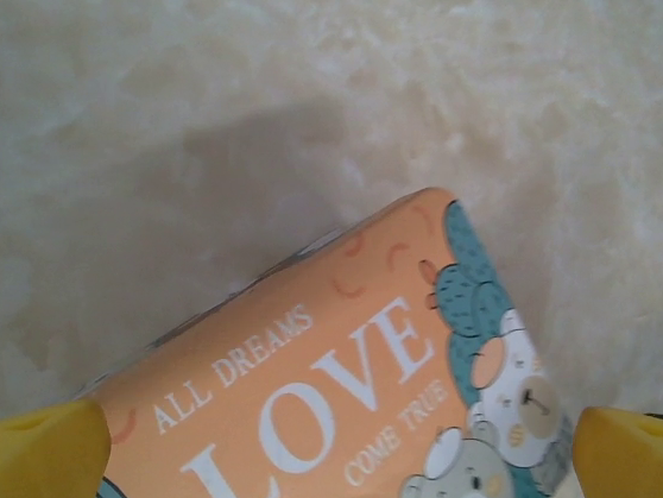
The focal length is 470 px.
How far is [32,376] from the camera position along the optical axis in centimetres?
16.4

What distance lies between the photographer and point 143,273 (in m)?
0.187

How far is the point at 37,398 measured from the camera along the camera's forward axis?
0.164 metres

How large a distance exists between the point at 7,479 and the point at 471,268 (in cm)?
14.9

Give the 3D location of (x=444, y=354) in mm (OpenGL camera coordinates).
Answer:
(40, -37, -162)

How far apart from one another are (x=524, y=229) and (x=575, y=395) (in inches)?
4.53

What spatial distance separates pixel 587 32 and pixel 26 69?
0.397 meters

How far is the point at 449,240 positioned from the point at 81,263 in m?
0.139

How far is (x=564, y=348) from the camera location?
1.002 feet

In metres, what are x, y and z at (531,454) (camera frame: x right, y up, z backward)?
(0.077, -0.079, -0.175)

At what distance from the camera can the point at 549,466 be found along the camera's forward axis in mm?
179

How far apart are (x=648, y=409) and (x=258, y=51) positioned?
1.200 feet

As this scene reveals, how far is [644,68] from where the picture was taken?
1.370 feet

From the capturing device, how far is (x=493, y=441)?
0.548 ft

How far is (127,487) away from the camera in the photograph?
109mm

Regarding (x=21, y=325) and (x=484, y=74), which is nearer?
(x=21, y=325)

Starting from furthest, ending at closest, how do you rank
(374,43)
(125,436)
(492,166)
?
(492,166)
(374,43)
(125,436)

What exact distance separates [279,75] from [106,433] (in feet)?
0.608

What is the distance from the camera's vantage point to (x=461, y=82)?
29.5 centimetres

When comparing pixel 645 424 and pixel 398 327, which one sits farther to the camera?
pixel 398 327

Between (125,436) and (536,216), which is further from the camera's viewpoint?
(536,216)

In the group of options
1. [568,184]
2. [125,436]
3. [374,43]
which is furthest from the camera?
[568,184]

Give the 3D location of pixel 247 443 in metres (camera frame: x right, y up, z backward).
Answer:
(-0.023, -0.052, -0.125)
